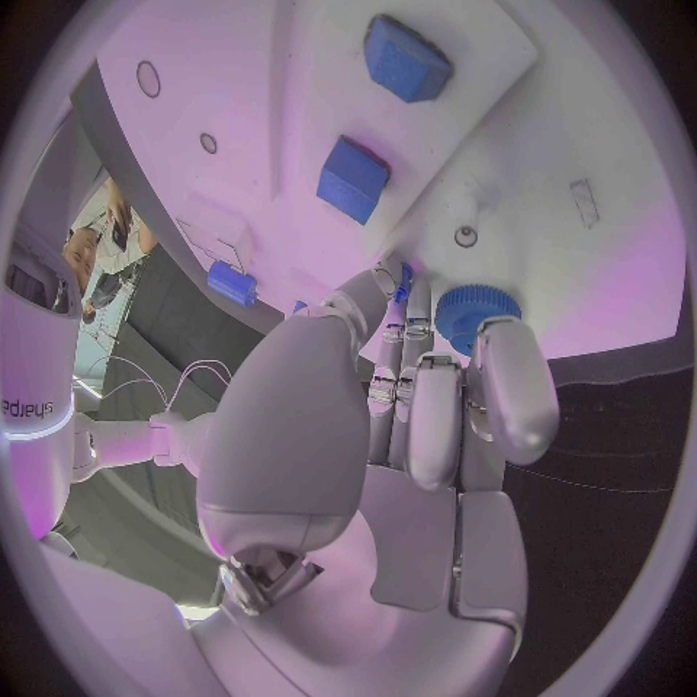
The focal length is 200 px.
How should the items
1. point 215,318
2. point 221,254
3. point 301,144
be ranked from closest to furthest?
point 301,144 → point 221,254 → point 215,318

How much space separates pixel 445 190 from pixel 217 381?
4.190 feet

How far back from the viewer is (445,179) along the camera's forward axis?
0.063 meters

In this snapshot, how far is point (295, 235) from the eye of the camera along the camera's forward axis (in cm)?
13.0

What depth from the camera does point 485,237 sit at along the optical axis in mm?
77

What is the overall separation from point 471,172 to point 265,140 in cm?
8.8

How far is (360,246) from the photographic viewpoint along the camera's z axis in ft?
0.374

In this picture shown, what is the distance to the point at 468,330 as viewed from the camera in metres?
0.114

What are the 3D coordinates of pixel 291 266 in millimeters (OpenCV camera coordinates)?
(-57, -62, 173)

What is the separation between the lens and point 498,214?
0.210 ft

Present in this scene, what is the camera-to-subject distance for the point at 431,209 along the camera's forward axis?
78mm

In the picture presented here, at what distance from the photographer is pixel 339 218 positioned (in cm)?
9.9

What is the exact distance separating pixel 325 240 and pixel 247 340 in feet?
4.155

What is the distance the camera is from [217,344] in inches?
42.56

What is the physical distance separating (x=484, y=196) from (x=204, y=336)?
138.5 centimetres

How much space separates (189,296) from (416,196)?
1437 millimetres

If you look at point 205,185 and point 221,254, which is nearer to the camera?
point 205,185

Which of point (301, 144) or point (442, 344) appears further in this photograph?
point (442, 344)

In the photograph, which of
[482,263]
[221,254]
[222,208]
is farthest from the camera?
[221,254]

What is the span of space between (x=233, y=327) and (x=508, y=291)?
4.506 feet

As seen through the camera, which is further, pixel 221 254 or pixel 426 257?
pixel 221 254

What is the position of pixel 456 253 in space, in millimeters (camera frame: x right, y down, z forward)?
(56, -42, 94)

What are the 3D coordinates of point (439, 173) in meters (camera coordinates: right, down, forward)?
(0.035, -0.056, 0.062)
